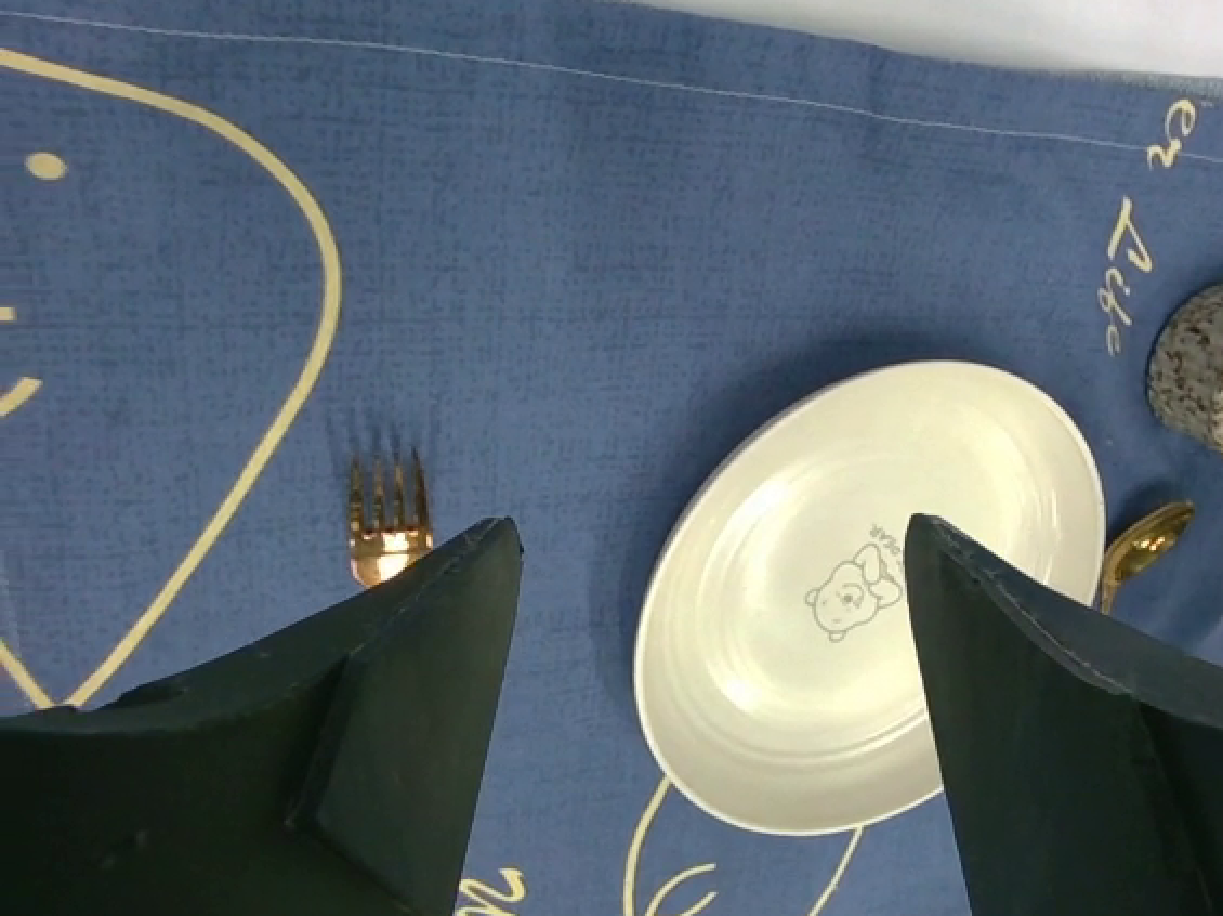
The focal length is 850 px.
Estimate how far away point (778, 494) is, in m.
0.30
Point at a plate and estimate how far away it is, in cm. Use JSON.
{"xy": [782, 704], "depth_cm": 34.0}
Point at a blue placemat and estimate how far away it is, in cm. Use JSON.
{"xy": [546, 239], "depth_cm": 24.6}
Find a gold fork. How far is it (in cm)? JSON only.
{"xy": [392, 538], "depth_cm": 26.1}
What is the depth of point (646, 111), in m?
0.24
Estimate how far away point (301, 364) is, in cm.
23.4
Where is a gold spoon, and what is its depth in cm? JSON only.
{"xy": [1152, 535], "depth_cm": 37.6}
